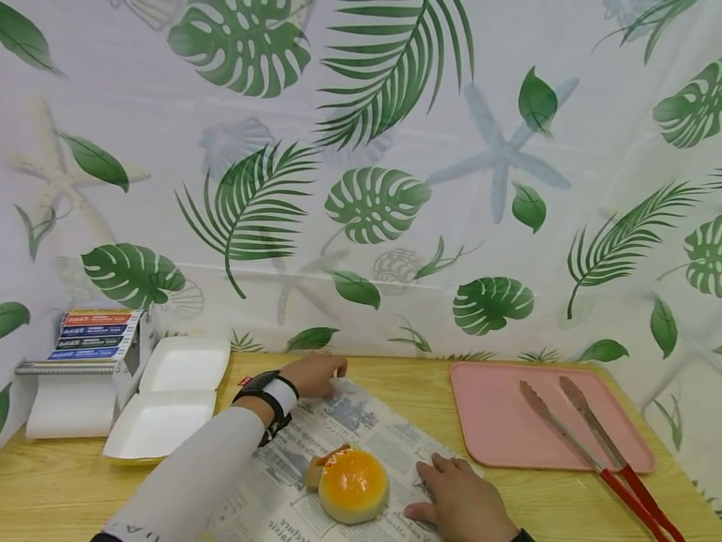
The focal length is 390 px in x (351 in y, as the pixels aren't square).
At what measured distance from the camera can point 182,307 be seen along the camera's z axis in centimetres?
68.8

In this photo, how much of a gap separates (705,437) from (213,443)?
0.683 meters

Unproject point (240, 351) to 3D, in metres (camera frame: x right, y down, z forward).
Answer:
(-0.221, 0.165, 0.736)

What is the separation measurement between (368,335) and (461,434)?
237mm

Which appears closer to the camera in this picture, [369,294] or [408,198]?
[408,198]

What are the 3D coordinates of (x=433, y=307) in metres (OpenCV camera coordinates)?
(0.128, 0.071, 0.673)

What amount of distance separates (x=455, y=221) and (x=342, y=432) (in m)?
0.400

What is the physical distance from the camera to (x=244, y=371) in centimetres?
71.9

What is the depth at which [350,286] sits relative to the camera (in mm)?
645

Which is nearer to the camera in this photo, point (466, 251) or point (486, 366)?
point (466, 251)

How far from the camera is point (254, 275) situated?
641mm

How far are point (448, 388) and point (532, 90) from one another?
53.5 centimetres

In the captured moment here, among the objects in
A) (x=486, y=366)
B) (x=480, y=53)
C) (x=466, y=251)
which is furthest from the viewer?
(x=486, y=366)

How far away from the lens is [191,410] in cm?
60.4

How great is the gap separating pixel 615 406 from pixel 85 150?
92.6 cm

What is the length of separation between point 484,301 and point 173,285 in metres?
0.523

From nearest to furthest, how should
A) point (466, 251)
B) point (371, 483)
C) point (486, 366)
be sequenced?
1. point (371, 483)
2. point (466, 251)
3. point (486, 366)

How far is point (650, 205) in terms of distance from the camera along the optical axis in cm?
57.6

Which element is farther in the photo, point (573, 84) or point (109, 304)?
point (109, 304)

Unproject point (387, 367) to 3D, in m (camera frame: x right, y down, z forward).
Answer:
(0.051, 0.204, 0.739)

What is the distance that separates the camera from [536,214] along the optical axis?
1.850 feet

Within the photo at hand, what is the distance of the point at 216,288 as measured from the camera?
2.166ft

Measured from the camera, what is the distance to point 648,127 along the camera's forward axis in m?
0.483
